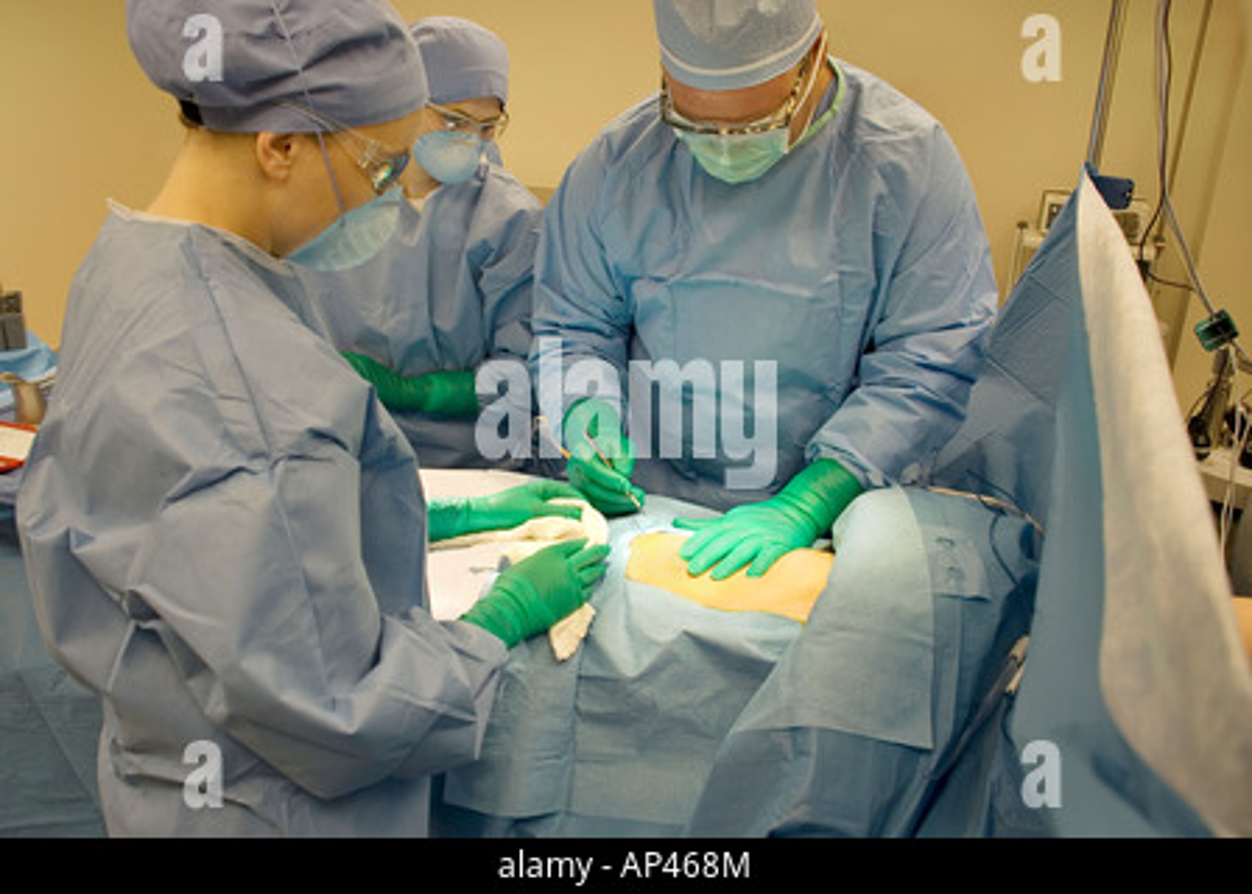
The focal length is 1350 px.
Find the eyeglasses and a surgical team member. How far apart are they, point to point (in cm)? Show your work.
Eyeglasses: at (753, 124), depth ~ 150.1 cm
Surgical team member: at (442, 258), depth ~ 187.7 cm
Gap in the image plane ~ 40.8 cm
Depth gap = 187.7 - 150.1 = 37.6 cm
Total distance = sqrt(gap in the image plane**2 + depth gap**2) = sqrt(40.8**2 + 37.6**2) = 55.5 cm
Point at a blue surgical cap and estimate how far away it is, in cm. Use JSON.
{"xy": [462, 60], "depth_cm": 181.5}
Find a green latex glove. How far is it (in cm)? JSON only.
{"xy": [769, 523], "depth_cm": 150.8}
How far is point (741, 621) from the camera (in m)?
1.365
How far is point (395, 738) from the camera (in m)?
1.121
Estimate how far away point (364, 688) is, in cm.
110.9
